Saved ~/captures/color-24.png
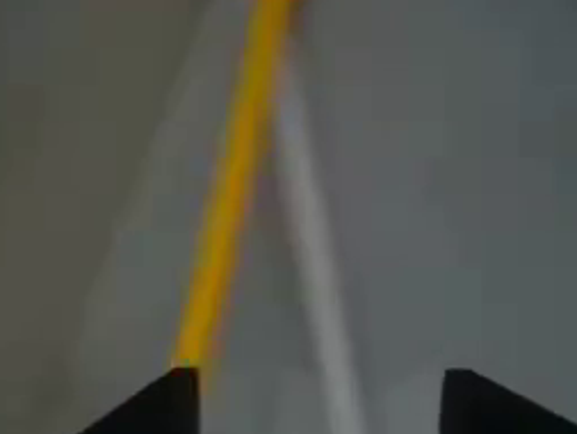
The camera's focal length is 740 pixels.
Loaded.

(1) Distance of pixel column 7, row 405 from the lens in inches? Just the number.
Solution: 7.4
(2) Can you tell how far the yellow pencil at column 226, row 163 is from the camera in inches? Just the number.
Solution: 7.4
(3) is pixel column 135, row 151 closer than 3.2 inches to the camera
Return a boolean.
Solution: False
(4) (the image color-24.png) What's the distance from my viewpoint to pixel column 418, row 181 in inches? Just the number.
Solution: 7.1
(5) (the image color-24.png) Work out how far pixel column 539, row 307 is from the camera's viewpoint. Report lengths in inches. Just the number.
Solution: 6.8
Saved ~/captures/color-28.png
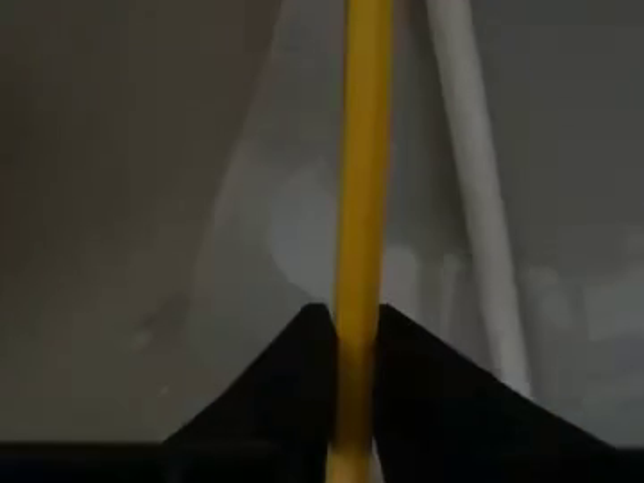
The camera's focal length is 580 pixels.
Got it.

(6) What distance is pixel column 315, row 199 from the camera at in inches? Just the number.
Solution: 5.2
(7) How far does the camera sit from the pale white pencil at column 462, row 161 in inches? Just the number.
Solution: 4.6
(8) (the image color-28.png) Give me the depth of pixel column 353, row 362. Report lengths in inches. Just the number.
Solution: 3.7
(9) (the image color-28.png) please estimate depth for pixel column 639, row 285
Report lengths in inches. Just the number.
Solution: 4.5
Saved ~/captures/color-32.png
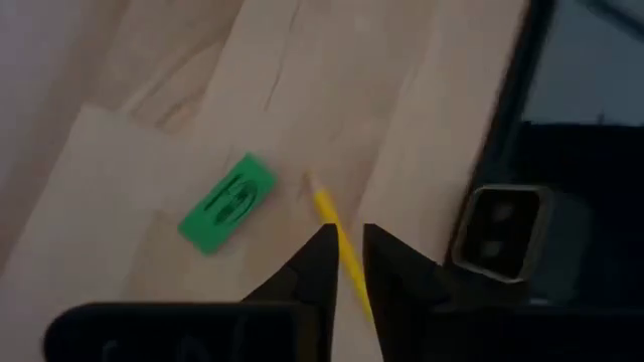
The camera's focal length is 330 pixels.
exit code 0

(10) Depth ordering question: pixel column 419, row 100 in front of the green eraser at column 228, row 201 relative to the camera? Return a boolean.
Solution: False
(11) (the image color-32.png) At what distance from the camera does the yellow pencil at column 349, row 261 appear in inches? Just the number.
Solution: 6.8
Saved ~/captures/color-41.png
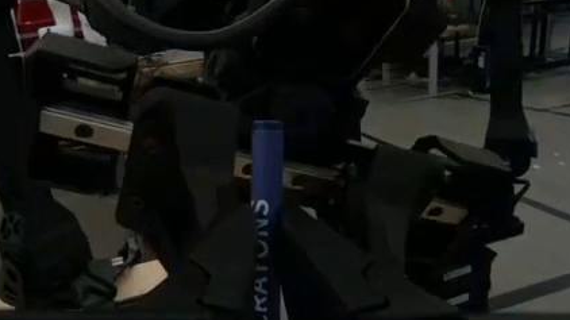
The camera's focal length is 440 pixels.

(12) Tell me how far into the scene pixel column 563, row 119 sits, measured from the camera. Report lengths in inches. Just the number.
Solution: 156.6
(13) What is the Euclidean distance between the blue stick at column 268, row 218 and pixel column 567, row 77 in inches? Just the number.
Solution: 239.1
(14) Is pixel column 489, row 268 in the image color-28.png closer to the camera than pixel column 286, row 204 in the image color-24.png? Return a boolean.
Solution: True
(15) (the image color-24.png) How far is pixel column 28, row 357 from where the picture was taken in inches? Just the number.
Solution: 7.4
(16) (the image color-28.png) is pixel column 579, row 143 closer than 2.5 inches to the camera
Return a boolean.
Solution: False
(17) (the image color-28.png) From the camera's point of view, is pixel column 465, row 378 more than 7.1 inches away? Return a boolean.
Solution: False
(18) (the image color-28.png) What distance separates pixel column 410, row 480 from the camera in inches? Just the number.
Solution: 3.1
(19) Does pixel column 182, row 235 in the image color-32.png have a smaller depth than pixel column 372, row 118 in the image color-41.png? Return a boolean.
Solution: True
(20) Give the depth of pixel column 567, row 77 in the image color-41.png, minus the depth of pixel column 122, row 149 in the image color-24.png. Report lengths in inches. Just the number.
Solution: 197.9
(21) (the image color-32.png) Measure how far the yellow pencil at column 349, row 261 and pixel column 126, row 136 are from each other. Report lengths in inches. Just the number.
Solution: 4.9
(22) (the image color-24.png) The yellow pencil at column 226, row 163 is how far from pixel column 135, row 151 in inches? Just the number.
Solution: 1.0
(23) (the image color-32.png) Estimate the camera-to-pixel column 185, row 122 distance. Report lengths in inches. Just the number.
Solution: 6.2
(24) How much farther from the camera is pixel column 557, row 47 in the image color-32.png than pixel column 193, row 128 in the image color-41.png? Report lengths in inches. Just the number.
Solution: 2.7
